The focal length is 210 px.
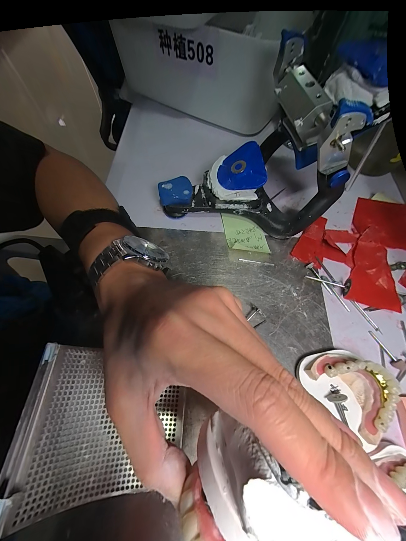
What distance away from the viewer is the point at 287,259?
0.255 metres

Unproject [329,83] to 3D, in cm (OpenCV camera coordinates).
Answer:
(11.3, -16.7, 18.3)

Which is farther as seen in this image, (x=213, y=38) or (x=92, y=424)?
(x=213, y=38)

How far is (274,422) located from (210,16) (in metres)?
0.373

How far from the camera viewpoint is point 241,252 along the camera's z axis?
255mm

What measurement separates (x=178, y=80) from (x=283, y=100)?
23.5 cm

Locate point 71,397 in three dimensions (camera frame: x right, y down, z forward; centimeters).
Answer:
(-9.6, 9.3, 14.9)

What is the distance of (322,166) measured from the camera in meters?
0.180

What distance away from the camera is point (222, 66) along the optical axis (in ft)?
0.966

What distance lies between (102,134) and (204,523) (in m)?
1.312

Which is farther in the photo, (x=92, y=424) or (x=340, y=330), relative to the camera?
(x=340, y=330)

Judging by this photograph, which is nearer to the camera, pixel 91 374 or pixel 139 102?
pixel 91 374

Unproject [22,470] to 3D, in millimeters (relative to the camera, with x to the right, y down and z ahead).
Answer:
(-108, 119, 123)

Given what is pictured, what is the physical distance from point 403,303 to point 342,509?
10.14 inches

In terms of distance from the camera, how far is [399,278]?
0.820 ft

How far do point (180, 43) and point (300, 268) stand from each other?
33.9 cm

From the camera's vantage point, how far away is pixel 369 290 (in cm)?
24.0

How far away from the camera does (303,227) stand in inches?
9.53

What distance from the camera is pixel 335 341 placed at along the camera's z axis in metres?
0.216

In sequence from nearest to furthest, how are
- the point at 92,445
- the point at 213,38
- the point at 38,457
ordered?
1. the point at 38,457
2. the point at 92,445
3. the point at 213,38

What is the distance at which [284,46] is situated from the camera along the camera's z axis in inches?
7.40

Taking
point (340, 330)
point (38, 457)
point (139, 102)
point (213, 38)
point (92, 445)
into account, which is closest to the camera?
point (38, 457)

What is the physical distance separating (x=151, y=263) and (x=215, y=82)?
1.124 ft
